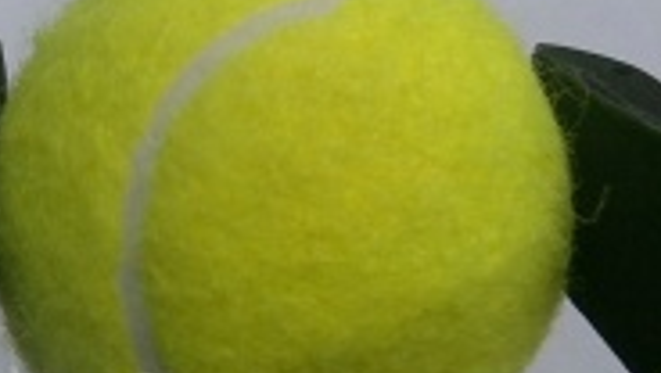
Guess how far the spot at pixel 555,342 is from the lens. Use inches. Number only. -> 9.4
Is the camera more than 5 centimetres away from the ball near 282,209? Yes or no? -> Yes.
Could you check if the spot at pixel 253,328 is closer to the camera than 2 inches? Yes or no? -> No.
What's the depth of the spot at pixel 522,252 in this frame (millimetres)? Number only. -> 86
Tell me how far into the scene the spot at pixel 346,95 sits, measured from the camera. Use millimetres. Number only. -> 78
